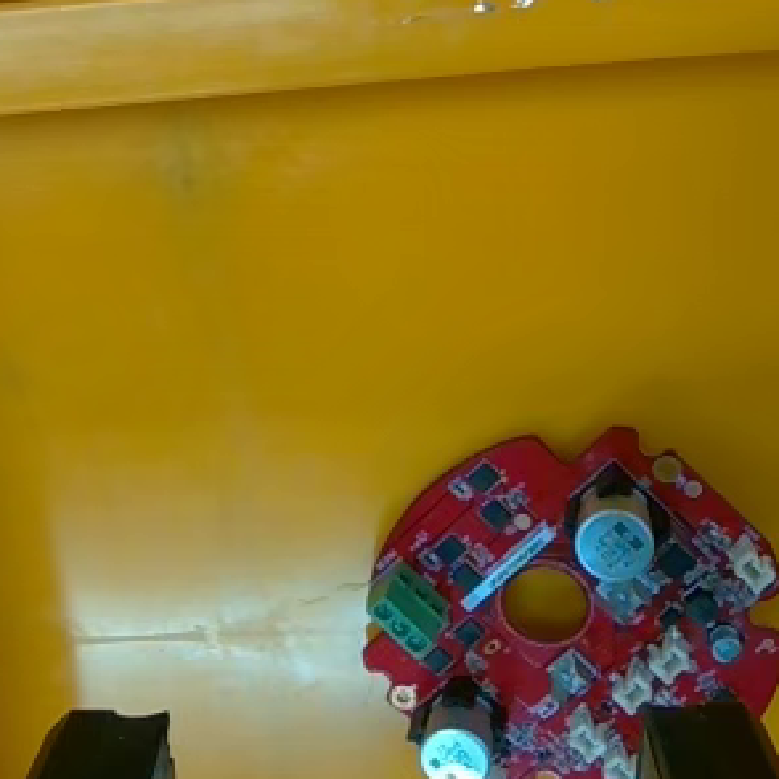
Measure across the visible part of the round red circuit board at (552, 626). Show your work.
Real size ≈ 9.2 cm
Edges: (405, 717), (737, 513)
Size in pixels = √((737 − 405)² + (717 − 513)²) = 390 px
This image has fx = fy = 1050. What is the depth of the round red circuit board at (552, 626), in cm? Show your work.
Distance = focal length × real size / size in pixels = 1050 × 9.2 / 390 = 24.8 cm
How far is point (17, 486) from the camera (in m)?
0.238
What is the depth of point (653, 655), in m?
0.232
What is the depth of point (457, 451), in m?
0.230
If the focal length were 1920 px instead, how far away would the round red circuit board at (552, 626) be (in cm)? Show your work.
Distance = focal length × real size / size in pixels = 1920 × 9.2 / 390 = 45.3 cm
